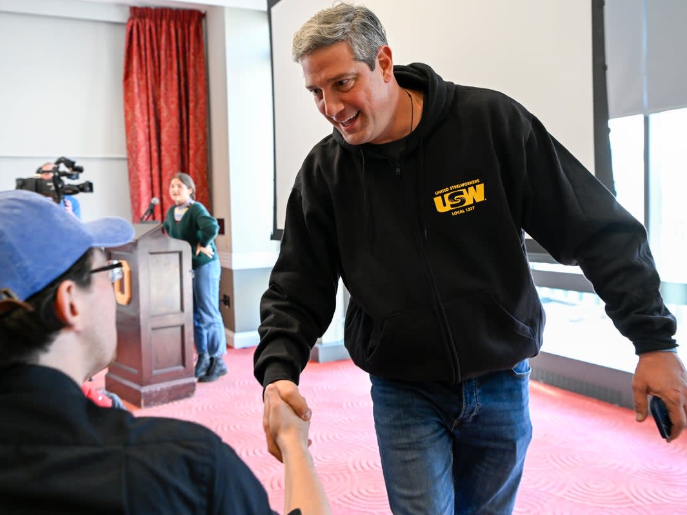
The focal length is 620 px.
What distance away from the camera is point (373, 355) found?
1.27 m

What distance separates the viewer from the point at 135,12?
5.30 m

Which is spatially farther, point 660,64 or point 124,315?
point 124,315

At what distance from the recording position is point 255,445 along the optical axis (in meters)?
2.97

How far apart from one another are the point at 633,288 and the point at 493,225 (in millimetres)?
283

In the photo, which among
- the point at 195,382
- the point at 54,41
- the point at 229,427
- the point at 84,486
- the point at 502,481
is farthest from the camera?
the point at 54,41

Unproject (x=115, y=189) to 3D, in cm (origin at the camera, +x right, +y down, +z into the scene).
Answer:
(-208, -62, 559)

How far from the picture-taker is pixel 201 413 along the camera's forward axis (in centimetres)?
347

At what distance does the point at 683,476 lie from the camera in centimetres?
244

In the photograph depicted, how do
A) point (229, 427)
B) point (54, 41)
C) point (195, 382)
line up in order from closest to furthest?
point (229, 427) < point (195, 382) < point (54, 41)

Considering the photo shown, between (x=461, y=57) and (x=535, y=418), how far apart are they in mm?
1795

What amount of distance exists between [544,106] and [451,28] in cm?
63

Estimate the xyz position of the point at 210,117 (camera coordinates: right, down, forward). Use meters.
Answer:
(-1.19, -1.26, 5.51)

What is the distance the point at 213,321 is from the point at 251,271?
1050mm

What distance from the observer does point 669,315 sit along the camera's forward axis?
45.6 inches

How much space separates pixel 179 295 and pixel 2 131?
269cm

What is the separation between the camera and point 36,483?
59 cm

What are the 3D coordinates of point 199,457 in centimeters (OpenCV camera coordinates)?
(-16, 22, 67)

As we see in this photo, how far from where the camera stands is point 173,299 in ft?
12.1

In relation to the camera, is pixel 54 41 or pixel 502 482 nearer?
pixel 502 482

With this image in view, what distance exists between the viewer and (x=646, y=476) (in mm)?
2453

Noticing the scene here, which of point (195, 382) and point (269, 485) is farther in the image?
point (195, 382)

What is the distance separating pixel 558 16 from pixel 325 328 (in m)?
1.57
